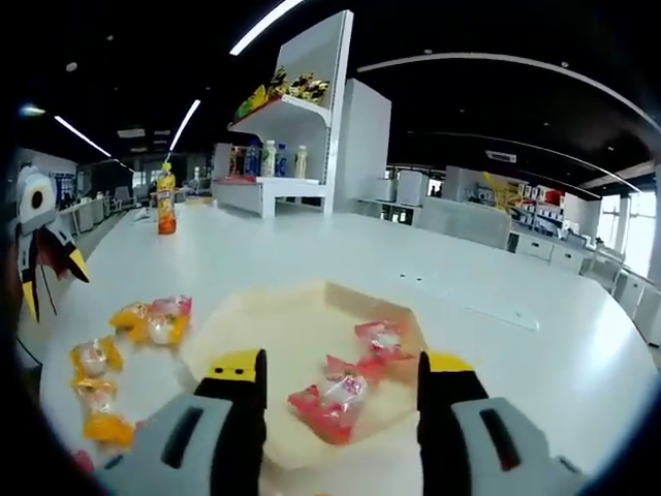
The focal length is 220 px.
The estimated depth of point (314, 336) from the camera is 21.1 centimetres.
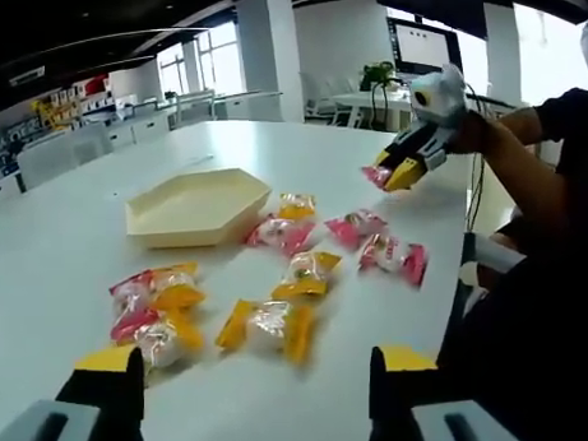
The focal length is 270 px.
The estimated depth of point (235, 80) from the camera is 486.0 centimetres.
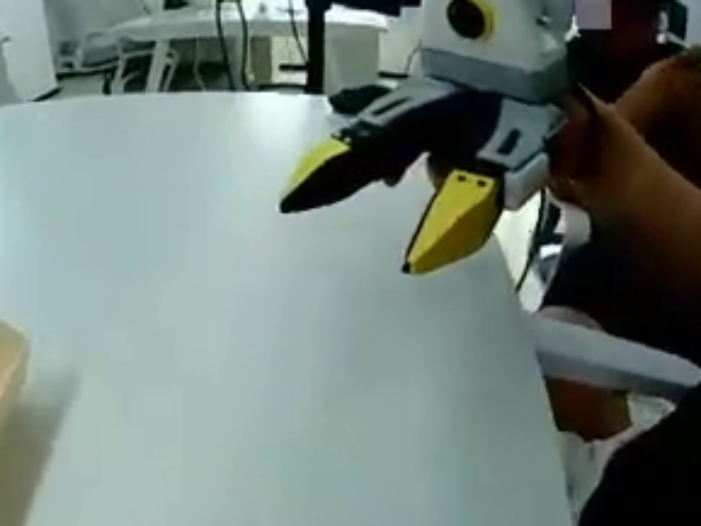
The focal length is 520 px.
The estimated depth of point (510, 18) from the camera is 23.1 centimetres.
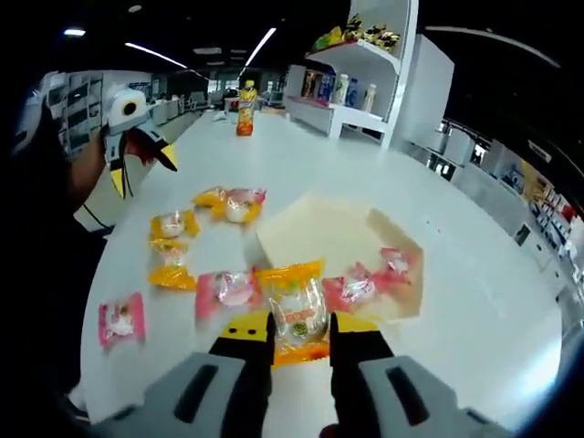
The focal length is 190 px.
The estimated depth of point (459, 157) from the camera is 159.9 centimetres.
